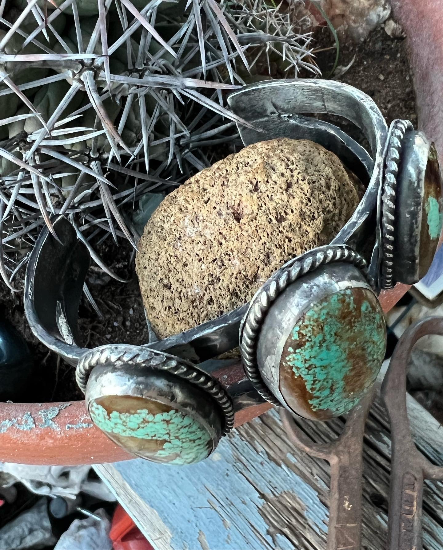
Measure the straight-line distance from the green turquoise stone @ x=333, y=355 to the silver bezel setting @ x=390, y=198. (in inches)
My estimate is 1.0 inches.
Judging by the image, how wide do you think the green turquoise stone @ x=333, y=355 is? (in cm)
Looks like 1.5 centimeters.
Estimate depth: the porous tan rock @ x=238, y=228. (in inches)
Its depth is about 5.0 inches.
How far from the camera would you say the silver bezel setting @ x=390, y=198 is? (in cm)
Looks like 10.3 centimeters.
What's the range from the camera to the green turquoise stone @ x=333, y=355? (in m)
Around 0.098 meters.
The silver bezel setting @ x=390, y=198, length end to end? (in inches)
Roughly 1.1 inches at its longest.
